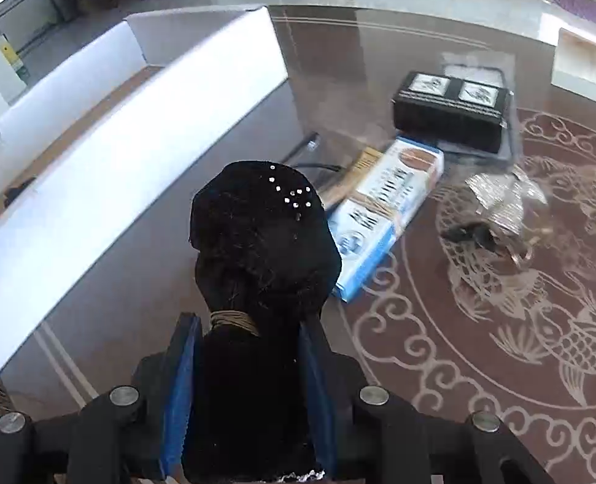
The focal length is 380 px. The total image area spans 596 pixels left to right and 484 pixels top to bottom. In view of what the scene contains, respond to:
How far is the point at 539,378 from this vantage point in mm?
188

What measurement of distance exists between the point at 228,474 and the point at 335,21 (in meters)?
0.592

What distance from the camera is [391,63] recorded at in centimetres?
41.2

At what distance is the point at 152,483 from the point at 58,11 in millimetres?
5604

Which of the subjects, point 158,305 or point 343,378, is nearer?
point 343,378

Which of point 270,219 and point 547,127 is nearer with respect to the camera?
point 270,219

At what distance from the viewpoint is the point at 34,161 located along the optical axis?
0.474 meters

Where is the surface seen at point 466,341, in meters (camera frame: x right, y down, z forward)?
(0.107, 0.062, 0.216)

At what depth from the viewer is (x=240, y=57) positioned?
0.368 metres

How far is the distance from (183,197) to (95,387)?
0.191 metres

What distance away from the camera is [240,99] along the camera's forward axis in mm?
394

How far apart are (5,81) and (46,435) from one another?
3.525 m

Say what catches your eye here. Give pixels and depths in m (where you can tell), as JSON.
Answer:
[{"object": "crumpled clear wrapper", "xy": [503, 199]}, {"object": "black rectangular case", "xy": [450, 106], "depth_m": 0.279}]

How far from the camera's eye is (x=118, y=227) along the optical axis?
1.084ft

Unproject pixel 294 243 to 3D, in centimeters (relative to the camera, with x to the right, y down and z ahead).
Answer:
(-0.1, 0.0, 12.4)

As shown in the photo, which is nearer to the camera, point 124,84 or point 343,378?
point 343,378

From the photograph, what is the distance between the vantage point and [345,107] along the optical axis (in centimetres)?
37.6

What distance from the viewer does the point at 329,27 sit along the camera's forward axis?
1.662ft
